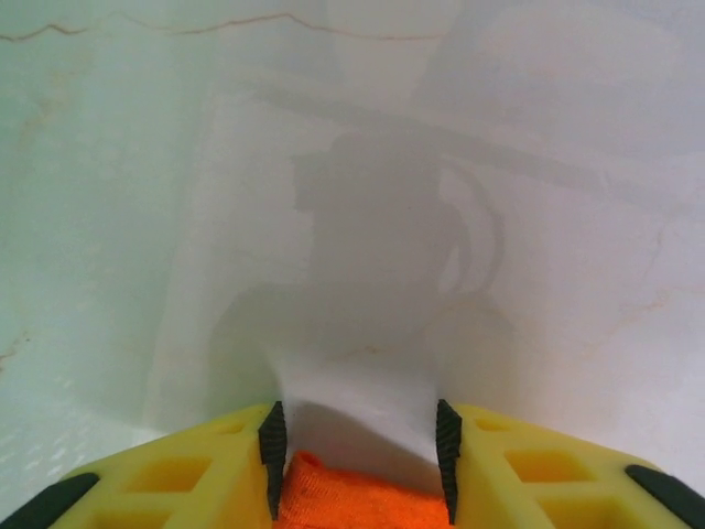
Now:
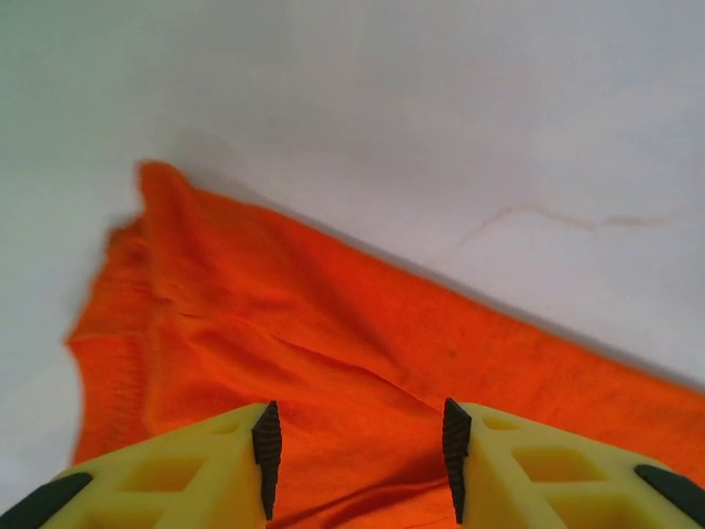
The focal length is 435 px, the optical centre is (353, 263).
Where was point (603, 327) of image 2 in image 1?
out of view
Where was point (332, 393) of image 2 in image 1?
out of view
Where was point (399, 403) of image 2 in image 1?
out of view
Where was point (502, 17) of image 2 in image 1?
out of view
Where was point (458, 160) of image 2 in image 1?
out of view
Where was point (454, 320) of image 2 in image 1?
out of view
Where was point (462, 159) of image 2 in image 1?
out of view
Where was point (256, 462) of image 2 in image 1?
on the gripper
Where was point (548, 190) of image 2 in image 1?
out of view
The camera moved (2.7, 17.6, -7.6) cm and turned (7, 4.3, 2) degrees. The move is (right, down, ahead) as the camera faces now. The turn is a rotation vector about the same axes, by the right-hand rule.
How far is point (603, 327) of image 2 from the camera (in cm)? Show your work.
Match in image 1: out of view, so can't triangulate
Estimated depth ≈ 18.3 cm
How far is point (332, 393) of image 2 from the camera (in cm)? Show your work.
Match in image 1: out of view, so can't triangulate
Estimated depth ≈ 16.5 cm
